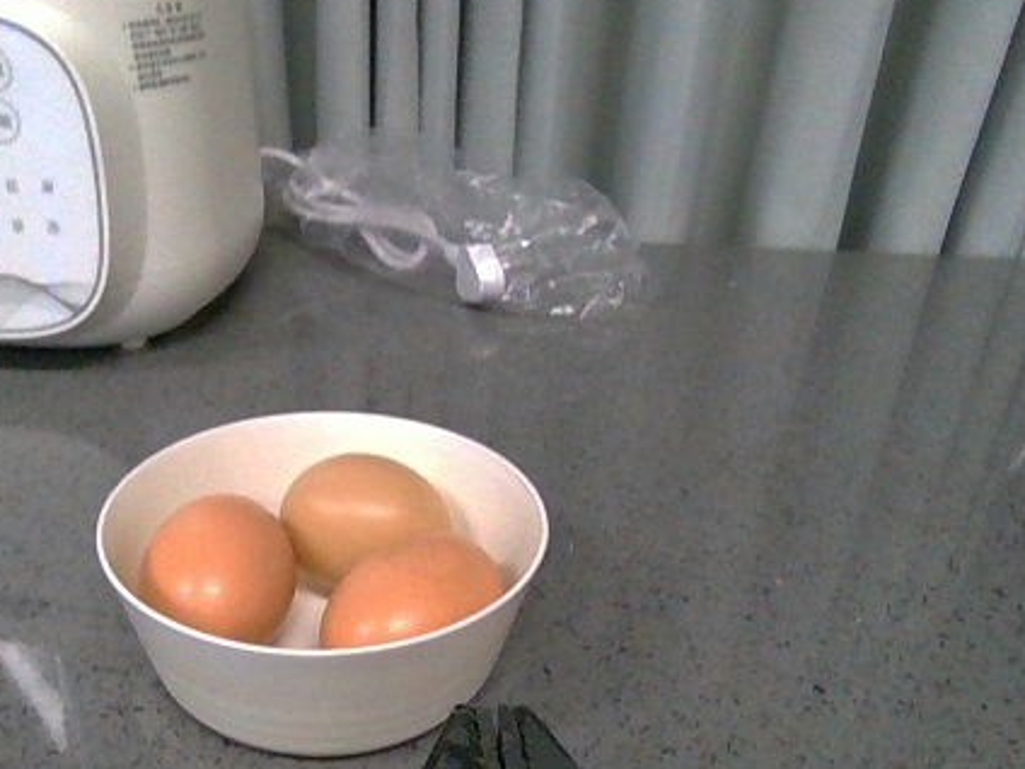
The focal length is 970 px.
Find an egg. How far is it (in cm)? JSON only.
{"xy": [221, 571], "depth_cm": 25.0}
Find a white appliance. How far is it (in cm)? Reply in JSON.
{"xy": [6, 112], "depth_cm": 37.9}
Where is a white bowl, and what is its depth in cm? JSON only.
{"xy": [288, 697], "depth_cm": 22.1}
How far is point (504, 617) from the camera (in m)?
0.235
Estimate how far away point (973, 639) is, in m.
0.293
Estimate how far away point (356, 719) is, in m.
0.230
